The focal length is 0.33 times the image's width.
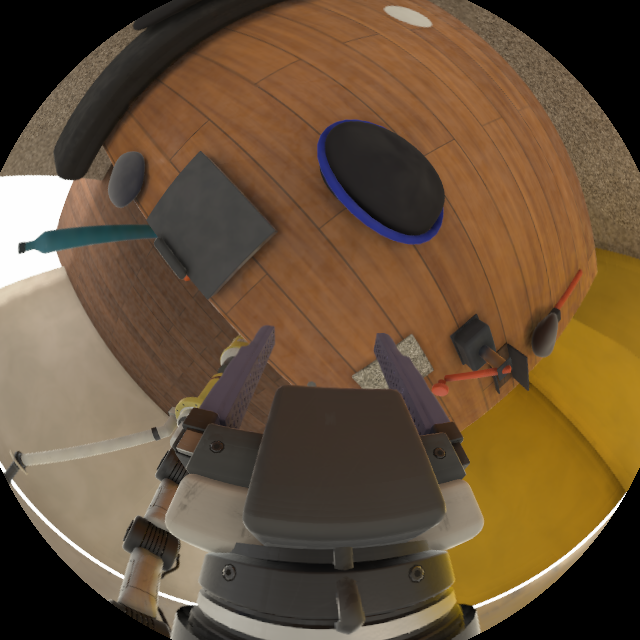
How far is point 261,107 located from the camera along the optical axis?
0.290m

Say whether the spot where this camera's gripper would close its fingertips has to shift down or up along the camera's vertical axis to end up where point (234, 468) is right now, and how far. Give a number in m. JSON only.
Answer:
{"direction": "down", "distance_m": 0.024}

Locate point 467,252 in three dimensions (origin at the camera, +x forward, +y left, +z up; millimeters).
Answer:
(399, -347, 159)

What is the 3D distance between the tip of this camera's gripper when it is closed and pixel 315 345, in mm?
317

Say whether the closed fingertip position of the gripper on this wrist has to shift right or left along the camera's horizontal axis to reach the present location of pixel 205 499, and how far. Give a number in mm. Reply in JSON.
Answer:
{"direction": "left", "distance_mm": 31}

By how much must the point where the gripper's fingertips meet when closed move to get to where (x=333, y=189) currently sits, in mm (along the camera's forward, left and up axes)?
(112, -16, 213)

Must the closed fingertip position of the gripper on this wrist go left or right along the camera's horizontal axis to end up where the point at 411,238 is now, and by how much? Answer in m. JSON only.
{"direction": "right", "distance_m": 0.149}

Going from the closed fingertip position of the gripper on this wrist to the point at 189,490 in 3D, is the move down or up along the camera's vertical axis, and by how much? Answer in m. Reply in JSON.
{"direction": "down", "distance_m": 0.027}

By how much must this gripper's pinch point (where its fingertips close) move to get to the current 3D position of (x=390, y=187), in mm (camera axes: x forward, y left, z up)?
(98, -102, 216)

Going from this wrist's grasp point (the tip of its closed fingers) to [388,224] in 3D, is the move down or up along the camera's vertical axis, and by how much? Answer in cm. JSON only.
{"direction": "up", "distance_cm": 16.9}

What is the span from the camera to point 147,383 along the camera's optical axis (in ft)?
4.926

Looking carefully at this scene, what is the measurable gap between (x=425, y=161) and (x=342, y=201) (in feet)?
0.581

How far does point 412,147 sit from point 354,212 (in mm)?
174

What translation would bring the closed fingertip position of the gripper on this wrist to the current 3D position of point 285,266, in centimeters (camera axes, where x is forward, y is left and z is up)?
(25.4, 7.5, 12.5)

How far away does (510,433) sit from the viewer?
1.043 metres

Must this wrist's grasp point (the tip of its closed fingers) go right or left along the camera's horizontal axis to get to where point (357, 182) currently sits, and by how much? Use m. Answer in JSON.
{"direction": "right", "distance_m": 0.052}

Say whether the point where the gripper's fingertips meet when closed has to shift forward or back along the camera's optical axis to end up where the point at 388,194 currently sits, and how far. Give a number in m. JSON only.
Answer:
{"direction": "forward", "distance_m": 0.105}

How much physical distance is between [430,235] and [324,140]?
24.8cm

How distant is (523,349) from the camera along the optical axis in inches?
19.25

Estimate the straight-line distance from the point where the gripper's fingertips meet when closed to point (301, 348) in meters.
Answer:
0.325
